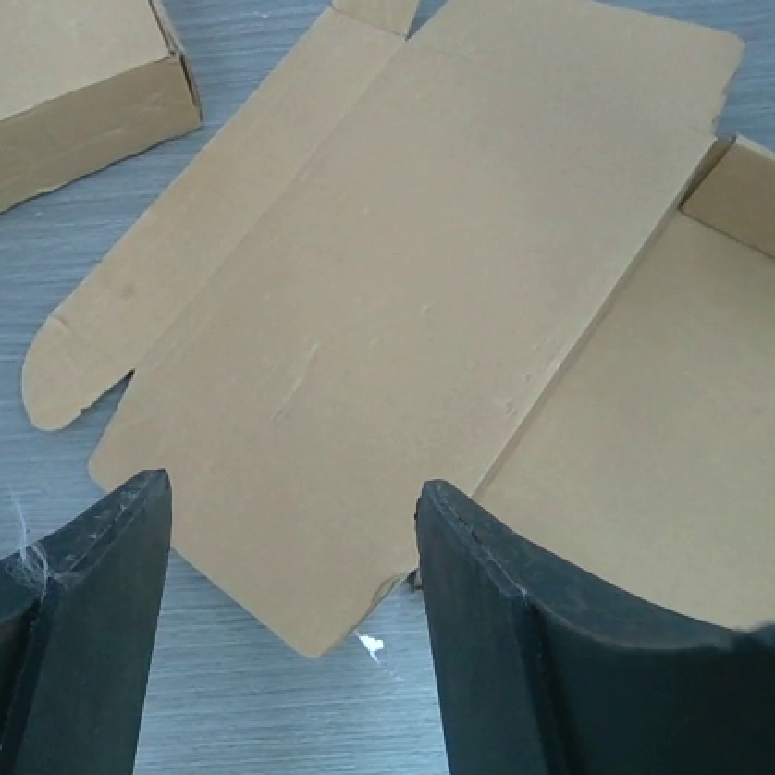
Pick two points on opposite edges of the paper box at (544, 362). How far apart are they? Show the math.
True size ~ 31.2 cm
Edge pixels: (292, 647), (739, 143)
Apparent size = sqrt((739 - 292)**2 + (647 - 143)**2) = 674 px
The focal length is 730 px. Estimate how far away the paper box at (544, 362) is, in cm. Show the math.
Depth = focal length * true size / apparent size = 730 * 31.2 / 674 = 33.8 cm
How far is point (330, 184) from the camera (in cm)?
39.8
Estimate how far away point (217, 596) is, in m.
0.36
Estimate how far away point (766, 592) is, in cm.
34.3
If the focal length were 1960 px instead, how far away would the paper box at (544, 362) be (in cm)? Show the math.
Depth = focal length * true size / apparent size = 1960 * 31.2 / 674 = 90.7 cm
